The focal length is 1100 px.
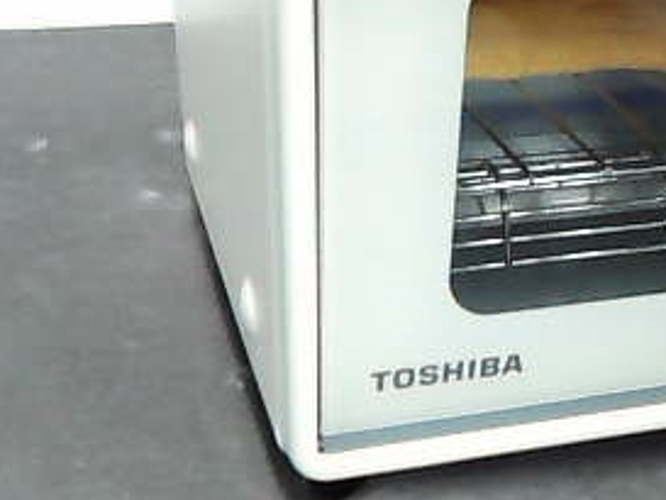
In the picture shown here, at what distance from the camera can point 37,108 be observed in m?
0.58

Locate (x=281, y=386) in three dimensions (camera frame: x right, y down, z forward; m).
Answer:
(-0.013, 0.035, 0.278)

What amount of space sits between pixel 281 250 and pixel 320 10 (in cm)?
5.7

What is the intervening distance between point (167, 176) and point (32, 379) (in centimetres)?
16.5

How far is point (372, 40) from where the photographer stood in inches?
9.14

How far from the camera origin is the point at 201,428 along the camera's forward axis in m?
0.35

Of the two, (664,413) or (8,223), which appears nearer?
(664,413)

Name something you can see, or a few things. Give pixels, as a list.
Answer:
- corn (628, 15)

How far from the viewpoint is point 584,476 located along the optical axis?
0.33 m

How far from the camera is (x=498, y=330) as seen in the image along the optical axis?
27.8 cm

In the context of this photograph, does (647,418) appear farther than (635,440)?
No

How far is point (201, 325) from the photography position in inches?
15.72

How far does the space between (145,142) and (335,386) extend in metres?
0.30

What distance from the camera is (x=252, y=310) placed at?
31.0 centimetres

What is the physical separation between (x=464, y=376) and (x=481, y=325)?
16 mm

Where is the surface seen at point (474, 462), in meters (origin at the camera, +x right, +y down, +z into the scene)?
(0.043, 0.064, 0.331)

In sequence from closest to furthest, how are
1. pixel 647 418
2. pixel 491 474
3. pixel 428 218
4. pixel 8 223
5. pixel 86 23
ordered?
pixel 428 218 → pixel 647 418 → pixel 491 474 → pixel 8 223 → pixel 86 23

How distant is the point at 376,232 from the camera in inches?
10.04
